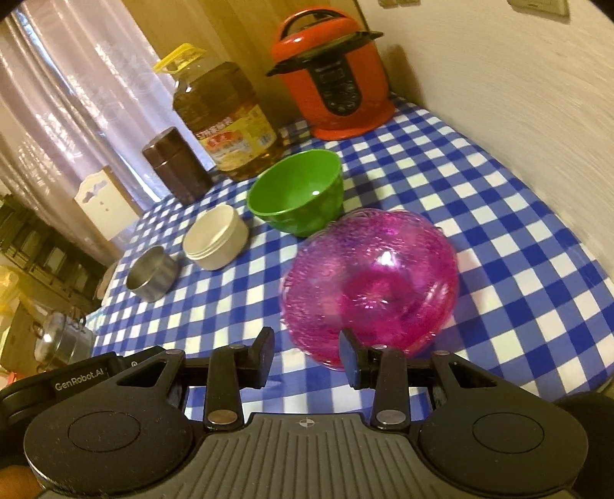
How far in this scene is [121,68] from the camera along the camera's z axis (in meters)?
1.039

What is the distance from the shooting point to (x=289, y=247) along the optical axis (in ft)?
1.412

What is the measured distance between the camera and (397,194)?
40.3cm

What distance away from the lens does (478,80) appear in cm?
29.7

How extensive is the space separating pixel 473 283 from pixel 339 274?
156mm

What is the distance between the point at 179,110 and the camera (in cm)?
50.4

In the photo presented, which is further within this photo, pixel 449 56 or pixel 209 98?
pixel 209 98

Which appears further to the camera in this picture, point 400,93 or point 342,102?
point 400,93

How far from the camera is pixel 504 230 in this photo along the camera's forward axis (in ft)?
0.938

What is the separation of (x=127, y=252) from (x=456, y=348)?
802 millimetres

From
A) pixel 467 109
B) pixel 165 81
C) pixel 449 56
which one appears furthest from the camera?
pixel 165 81

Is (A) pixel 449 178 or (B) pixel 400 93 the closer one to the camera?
(A) pixel 449 178

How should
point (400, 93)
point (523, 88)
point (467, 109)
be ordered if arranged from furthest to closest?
1. point (400, 93)
2. point (467, 109)
3. point (523, 88)

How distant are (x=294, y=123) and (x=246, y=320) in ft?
1.895

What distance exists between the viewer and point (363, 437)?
0.051 m

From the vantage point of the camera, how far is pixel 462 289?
0.892ft

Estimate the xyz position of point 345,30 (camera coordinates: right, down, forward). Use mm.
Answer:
(74, -443, 401)

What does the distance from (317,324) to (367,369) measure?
0.204 m

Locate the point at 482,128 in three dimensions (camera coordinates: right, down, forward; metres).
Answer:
(0.284, -0.221, 0.360)

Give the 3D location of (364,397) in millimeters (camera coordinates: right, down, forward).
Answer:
(55, 125, 249)

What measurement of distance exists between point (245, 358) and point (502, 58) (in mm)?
408

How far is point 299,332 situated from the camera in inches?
10.92

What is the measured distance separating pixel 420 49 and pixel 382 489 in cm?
60.8
